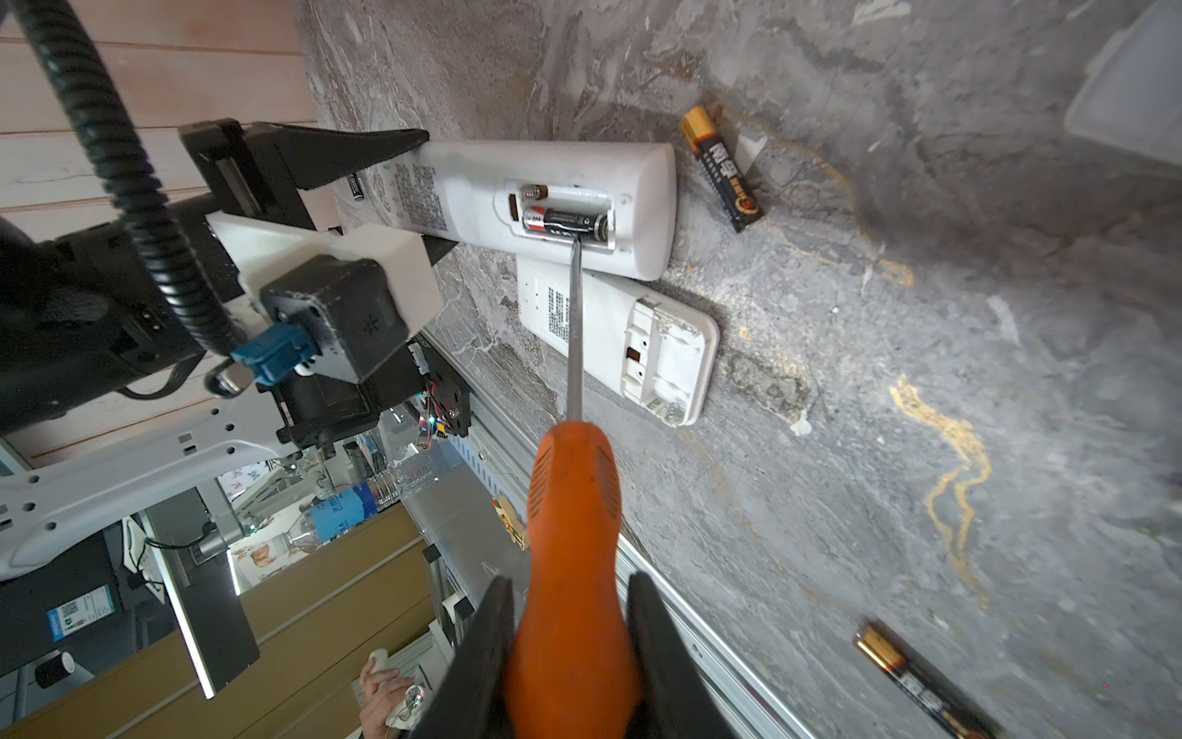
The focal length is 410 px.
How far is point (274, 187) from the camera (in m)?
0.166
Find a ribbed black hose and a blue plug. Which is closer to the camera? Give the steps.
Ribbed black hose: pixel (130, 210), depth ≈ 9.5 cm
Blue plug: pixel (269, 358), depth ≈ 11.9 cm
Compare the depths: 9.5 < 11.9
Answer: ribbed black hose
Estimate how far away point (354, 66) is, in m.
0.367
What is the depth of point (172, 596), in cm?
69.5
